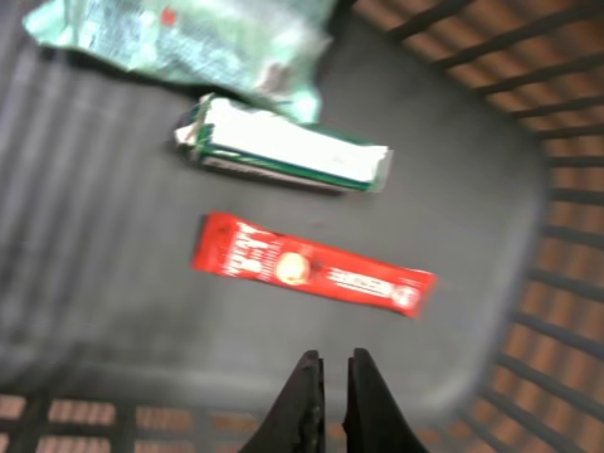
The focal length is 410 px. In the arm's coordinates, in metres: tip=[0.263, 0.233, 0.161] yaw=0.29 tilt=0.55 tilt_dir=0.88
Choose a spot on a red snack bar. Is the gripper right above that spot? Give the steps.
Red snack bar: at (243, 252)
Going straight down, the gripper lands at: (219, 254)
Offset right in the image ≈ 0.012 m
Offset up in the image ≈ 0.001 m
Image right, in the arm's axes = (cos(yaw), sin(yaw)) = (cos(0.29), sin(0.29)) = (0.958, 0.286)
Image up, in the arm's axes = (-sin(yaw), cos(yaw)) = (-0.286, 0.958)
Move = offset right × image right + offset up × image up = 0.012 × (0.958, 0.286) + 0.001 × (-0.286, 0.958) = (0.011, 0.004) m
New position = tip + move = (0.263, 0.233) + (0.011, 0.004) = (0.274, 0.237) m
Distance to move = √(0.011² + 0.004²) = 0.012 m
Lined up (within 0.02 m)? 0.012 < 0.02, so yes
